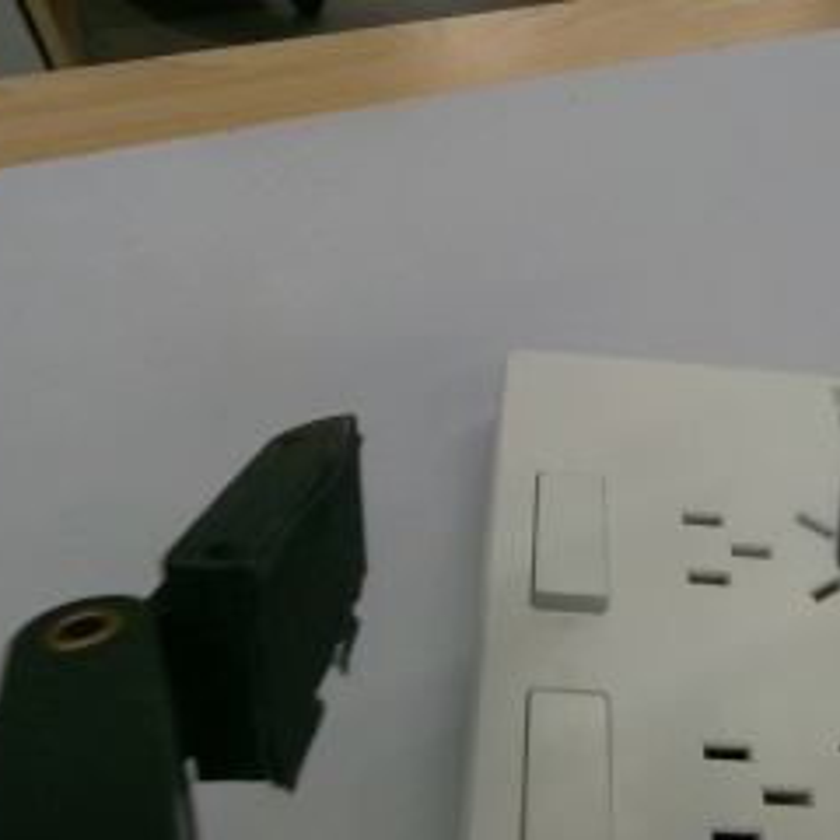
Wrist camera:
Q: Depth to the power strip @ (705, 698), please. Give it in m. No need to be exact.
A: 0.13 m.
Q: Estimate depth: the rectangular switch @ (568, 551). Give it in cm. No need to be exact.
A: 14 cm.
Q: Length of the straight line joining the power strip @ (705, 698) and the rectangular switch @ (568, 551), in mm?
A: 35 mm.
